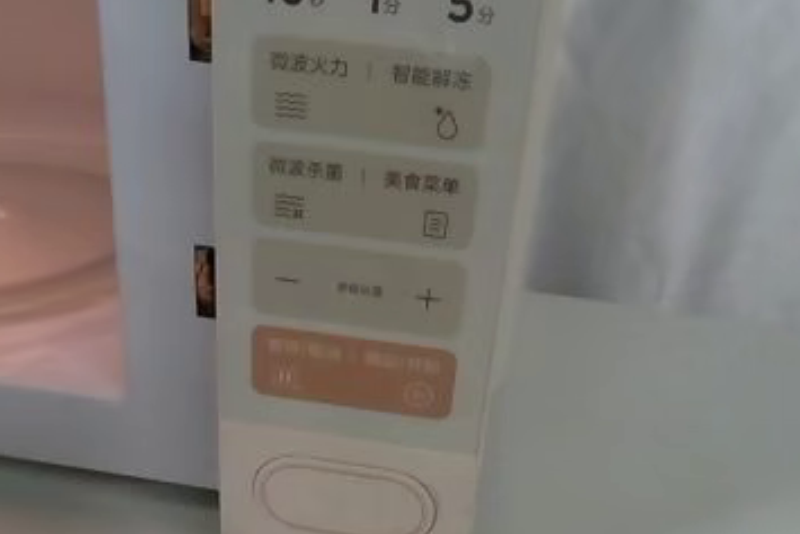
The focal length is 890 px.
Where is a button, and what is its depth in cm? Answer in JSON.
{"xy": [343, 501], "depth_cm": 27.8}
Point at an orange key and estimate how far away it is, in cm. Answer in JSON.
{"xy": [352, 381], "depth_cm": 25.6}
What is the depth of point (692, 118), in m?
0.554
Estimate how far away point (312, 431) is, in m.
0.266
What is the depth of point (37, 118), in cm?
54.6
